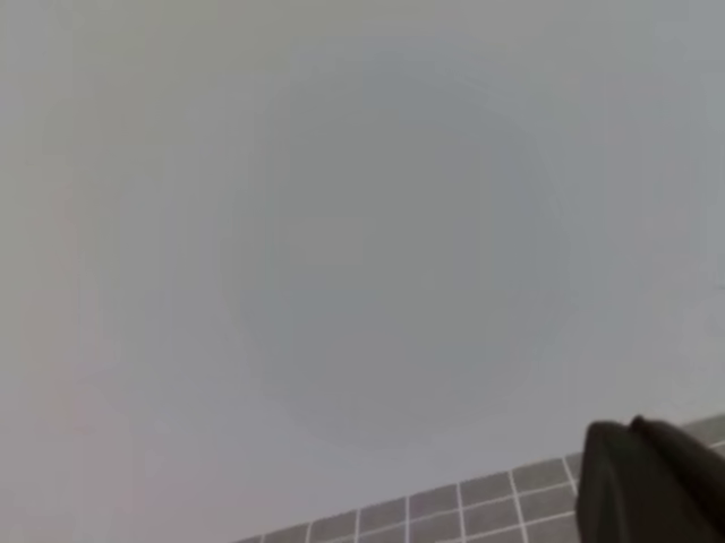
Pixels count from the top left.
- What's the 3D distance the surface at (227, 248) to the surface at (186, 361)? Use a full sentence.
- The Euclidean distance from the surface at (227, 248) to the surface at (186, 361) measures 119 mm.
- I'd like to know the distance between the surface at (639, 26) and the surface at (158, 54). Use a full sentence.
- The estimated distance from the surface at (158, 54) to the surface at (639, 26) is 333 mm.
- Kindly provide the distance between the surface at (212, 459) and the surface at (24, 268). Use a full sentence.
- The distance of the surface at (212, 459) from the surface at (24, 268) is about 243 mm.
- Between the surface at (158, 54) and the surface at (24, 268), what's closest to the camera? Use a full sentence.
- Looking at the surface at (158, 54) and the surface at (24, 268), the camera sits closer to the surface at (158, 54).
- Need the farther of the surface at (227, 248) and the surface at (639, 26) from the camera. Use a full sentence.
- Depth comparison of the surface at (227, 248) and the surface at (639, 26): the farther is the surface at (227, 248).
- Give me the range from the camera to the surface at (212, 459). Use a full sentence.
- Measured from the camera, the surface at (212, 459) is 663 mm away.
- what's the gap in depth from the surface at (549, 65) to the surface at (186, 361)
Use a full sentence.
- Behind the surface at (549, 65), at a greater camera distance, sits the surface at (186, 361), by 126 mm.
